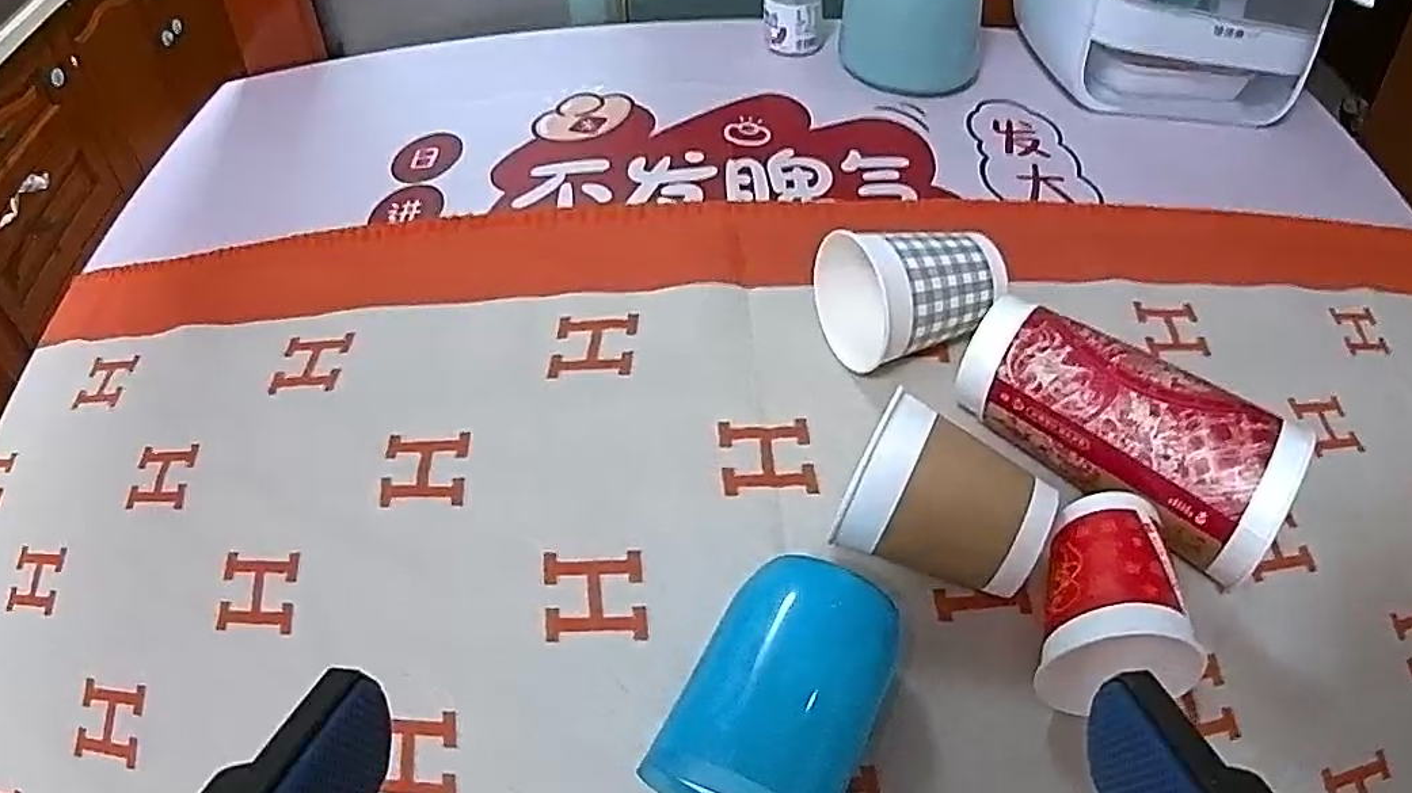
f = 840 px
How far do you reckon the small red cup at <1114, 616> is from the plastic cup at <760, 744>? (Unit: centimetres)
about 14.6 centimetres
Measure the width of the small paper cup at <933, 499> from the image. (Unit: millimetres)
about 62 millimetres
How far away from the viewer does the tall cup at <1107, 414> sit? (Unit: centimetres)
about 35.6 centimetres
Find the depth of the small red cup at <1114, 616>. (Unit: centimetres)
about 29.8 centimetres
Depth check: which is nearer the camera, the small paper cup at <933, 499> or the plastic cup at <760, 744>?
the plastic cup
